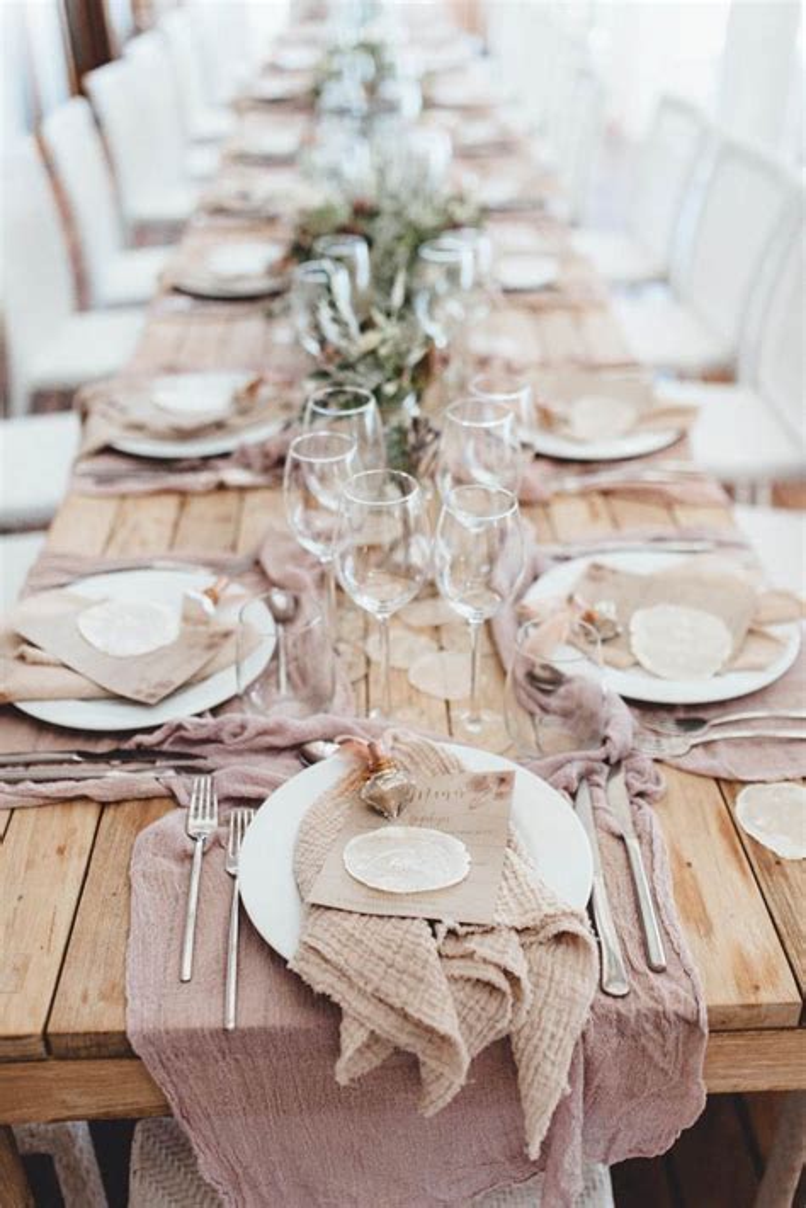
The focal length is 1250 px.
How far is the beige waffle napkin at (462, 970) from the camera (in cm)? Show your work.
Edges: (295, 877), (598, 973)
Real size parallel to the image plane ≈ 23.7 cm
Size in pixels = √((598 − 295)² + (973 − 877)²) = 318 px
Depth = focal length × real size / size in pixels = 1250 × 23.7 / 318 = 93.2 cm
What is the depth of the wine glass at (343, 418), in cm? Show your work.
Edges: (303, 427), (383, 427)
Real size parallel to the image plane ≈ 9.5 cm
Size in pixels = 383 − 303 = 80 px
Depth = focal length × real size / size in pixels = 1250 × 9.5 / 80 = 148.4 cm
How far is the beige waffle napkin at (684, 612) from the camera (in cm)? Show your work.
Edges: (571, 602), (799, 617)
Real size parallel to the image plane ≈ 26.0 cm
Size in pixels = √((799 − 571)² + (617 − 602)²) = 228 px
Depth = focal length × real size / size in pixels = 1250 × 26.0 / 228 = 142.5 cm
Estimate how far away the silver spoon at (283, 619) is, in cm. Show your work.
Edges: (273, 586), (287, 696)
Real size parallel to the image plane ≈ 12.8 cm
Size in pixels = √((287 − 273)² + (696 − 586)²) = 111 px
Depth = focal length × real size / size in pixels = 1250 × 12.8 / 111 = 144.1 cm
